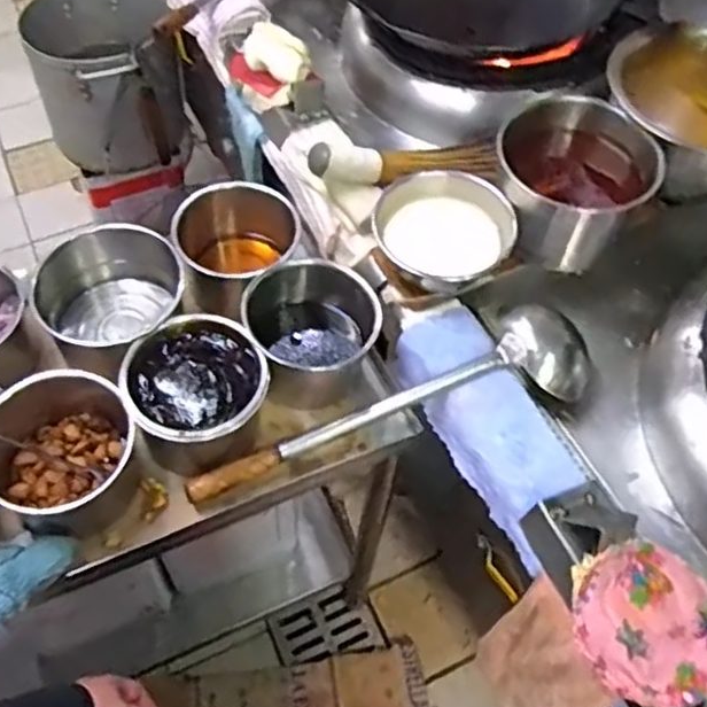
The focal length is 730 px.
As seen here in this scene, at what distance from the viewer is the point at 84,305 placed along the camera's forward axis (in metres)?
0.919

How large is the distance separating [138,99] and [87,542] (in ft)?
3.436

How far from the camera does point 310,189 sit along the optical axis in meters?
1.057

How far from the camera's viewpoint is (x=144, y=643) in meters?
1.234

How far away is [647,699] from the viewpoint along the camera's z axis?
0.666 meters

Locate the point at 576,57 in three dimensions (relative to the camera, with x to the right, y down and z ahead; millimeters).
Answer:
(358, -476, 1192)

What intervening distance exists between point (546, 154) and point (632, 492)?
43.3cm

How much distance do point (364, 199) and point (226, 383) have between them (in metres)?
0.345

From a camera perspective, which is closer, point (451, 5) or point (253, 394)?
point (253, 394)

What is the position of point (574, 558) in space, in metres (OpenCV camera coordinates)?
(0.215, 0.200, 0.739)

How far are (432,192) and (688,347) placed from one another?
352 millimetres

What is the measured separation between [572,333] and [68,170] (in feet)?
5.892

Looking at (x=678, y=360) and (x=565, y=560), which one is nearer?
(x=565, y=560)

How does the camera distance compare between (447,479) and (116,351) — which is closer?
(116,351)

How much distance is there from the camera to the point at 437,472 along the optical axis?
158.4 centimetres

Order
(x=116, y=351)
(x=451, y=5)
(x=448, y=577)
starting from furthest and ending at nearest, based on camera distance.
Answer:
(x=448, y=577), (x=451, y=5), (x=116, y=351)

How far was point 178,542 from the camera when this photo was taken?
788mm

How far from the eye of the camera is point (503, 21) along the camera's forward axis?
1361 millimetres

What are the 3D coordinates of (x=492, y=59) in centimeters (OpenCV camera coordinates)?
(23.0, -48.9, 122.2)

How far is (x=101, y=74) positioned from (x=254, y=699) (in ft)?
4.077

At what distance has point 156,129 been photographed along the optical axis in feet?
5.170

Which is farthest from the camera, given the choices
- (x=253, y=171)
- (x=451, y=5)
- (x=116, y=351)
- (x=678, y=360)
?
(x=451, y=5)

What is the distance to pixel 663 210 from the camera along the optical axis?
1024 millimetres
